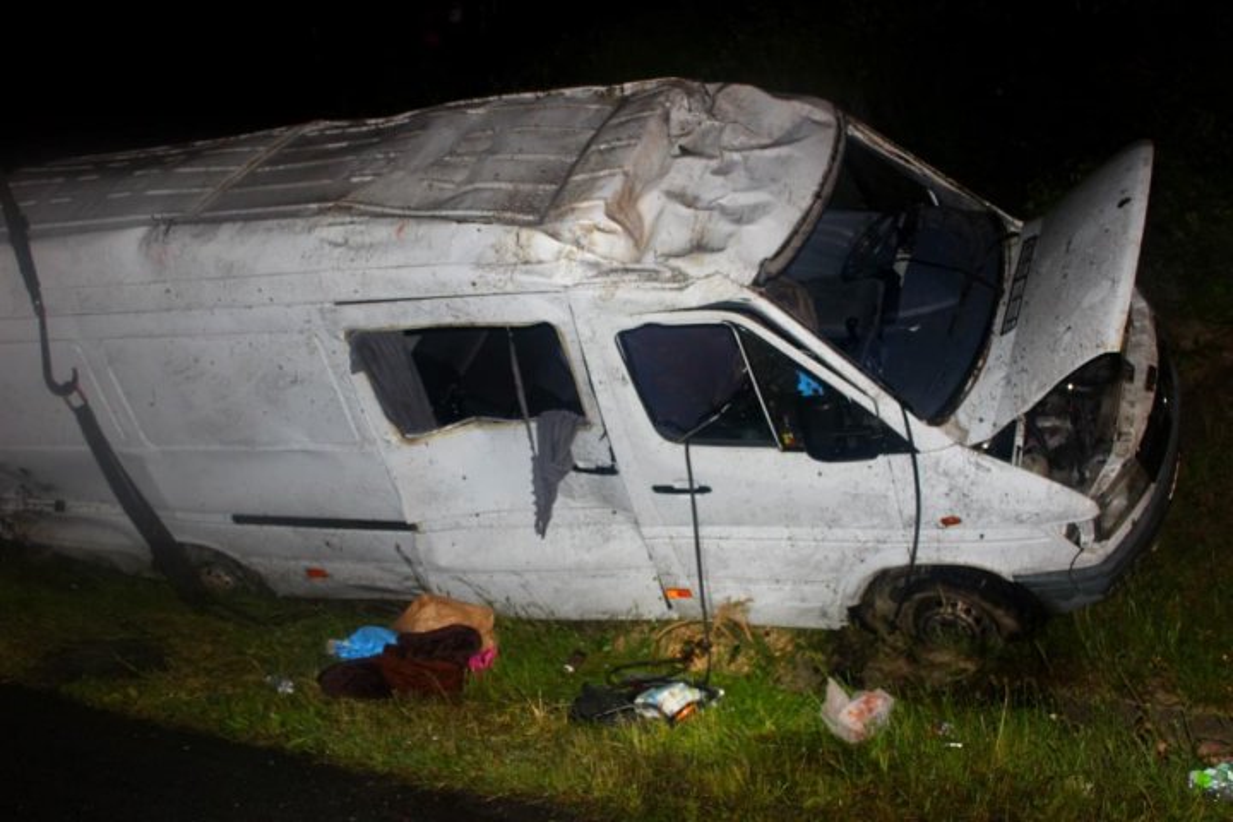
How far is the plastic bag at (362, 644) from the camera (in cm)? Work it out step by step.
Endpoints: (326, 648), (397, 636)
True size ≈ 36.7 cm
Apparent size = √((397 − 326)² + (648 − 636)²) = 72 px
Focal length ≈ 1070 px
Depth = focal length × true size ÷ apparent size = 1070 × 36.7 ÷ 72 = 545.4 cm
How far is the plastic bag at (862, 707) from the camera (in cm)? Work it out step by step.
Endpoints: (820, 705), (889, 721)
True size ≈ 29.4 cm
Apparent size = √((889 − 820)² + (721 − 705)²) = 71 px
Depth = focal length × true size ÷ apparent size = 1070 × 29.4 ÷ 71 = 443.1 cm
